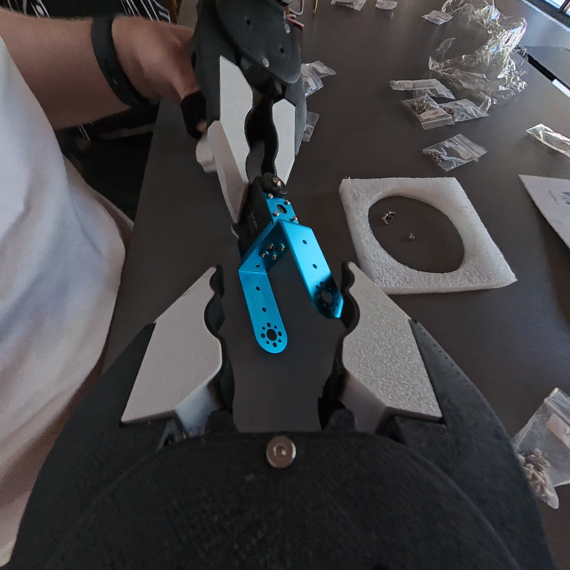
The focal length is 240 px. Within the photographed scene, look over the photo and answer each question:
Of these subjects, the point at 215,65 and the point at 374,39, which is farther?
the point at 374,39

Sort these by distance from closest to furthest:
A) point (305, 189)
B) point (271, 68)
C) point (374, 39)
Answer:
point (271, 68) → point (305, 189) → point (374, 39)

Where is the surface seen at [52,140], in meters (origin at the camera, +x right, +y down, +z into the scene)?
(-0.151, -0.094, 0.155)

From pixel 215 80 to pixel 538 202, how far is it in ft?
1.05

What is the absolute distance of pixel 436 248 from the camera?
0.21 metres

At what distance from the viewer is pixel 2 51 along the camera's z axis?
0.449 feet

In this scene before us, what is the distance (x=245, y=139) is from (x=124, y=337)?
0.16m

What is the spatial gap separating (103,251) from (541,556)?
0.764ft

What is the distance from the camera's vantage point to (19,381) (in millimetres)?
121

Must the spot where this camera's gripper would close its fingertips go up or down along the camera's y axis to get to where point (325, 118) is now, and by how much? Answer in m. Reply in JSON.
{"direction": "up", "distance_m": 0.191}

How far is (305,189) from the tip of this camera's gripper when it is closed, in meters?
0.12

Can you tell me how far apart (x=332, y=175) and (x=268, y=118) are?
91mm

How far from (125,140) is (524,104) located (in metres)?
1.53

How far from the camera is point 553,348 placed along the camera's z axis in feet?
0.57

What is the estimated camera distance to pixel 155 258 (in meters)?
0.19

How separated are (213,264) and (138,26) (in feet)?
0.65

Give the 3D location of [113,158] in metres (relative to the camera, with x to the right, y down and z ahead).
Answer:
(-0.833, -0.614, 1.160)

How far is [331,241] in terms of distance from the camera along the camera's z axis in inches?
8.19

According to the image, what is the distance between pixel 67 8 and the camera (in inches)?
33.74

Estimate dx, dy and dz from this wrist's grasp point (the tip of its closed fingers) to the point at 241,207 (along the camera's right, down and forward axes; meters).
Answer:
(-0.029, -0.042, 0.018)

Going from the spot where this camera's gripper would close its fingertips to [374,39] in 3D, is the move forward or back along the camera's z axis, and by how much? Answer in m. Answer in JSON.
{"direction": "forward", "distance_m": 0.257}

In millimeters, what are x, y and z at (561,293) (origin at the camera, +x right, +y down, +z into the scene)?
(228, 7, 197)

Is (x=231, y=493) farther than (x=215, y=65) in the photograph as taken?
No

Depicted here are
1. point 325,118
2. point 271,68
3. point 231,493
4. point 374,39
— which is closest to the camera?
point 231,493

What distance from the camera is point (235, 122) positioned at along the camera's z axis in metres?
0.16

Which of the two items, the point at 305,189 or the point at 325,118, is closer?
the point at 305,189

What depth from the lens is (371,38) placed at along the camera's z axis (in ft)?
1.35
